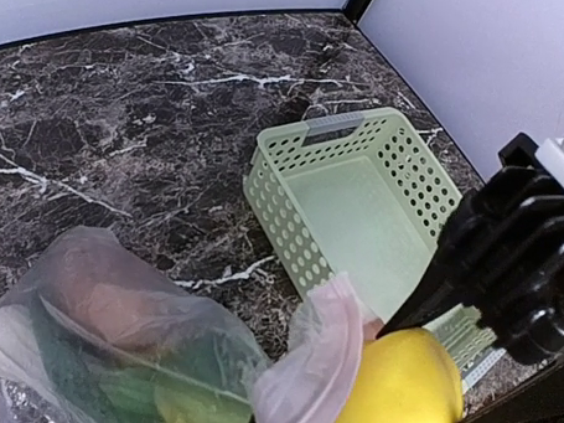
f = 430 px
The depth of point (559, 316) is 119 millimetres.
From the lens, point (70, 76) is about 438 millimetres away.
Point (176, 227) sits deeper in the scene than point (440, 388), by 248 millimetres.
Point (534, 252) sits 124 millimetres from the camera.
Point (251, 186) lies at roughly 427 millimetres from the camera.
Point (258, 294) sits 396 millimetres from the camera.
